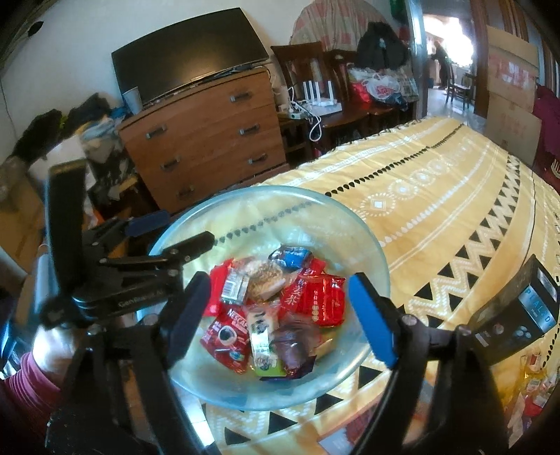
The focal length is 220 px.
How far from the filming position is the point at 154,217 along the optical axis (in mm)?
215

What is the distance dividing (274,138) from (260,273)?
946 millimetres

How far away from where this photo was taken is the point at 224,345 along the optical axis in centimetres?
27.0

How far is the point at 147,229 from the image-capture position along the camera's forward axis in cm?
21.0

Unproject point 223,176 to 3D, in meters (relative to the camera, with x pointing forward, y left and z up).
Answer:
(1.131, 0.287, 0.249)

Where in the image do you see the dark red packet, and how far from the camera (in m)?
[296,345], 0.238 m

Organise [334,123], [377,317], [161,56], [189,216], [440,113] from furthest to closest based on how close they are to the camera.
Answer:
[440,113] → [334,123] → [161,56] → [189,216] → [377,317]

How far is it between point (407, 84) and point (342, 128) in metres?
0.907

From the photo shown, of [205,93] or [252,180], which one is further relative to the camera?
[252,180]

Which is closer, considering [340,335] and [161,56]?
[340,335]

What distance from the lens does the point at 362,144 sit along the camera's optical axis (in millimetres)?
643

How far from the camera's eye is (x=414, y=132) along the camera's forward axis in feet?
2.223

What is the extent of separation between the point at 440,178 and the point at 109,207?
4.527 feet

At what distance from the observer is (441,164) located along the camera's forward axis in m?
0.520

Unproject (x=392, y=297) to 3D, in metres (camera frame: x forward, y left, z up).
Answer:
(0.315, -0.200, -0.129)

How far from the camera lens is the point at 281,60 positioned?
1.150 meters

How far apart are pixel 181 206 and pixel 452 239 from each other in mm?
1188

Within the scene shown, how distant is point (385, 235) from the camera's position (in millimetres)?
402
